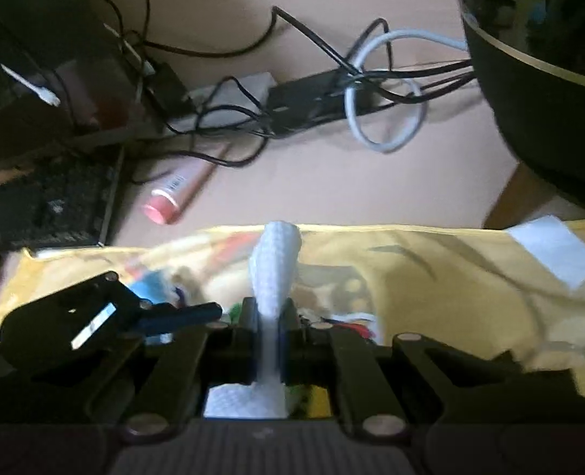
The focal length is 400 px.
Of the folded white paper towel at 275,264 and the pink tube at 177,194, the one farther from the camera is the pink tube.
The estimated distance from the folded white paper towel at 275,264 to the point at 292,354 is 0.050 metres.
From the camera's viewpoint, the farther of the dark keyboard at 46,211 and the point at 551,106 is the dark keyboard at 46,211.
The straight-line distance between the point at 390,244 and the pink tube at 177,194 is 0.224 metres.
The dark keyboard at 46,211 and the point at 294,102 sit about 0.361 metres from each other.
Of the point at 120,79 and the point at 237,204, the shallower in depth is the point at 120,79.
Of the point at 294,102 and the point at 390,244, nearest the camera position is the point at 390,244.
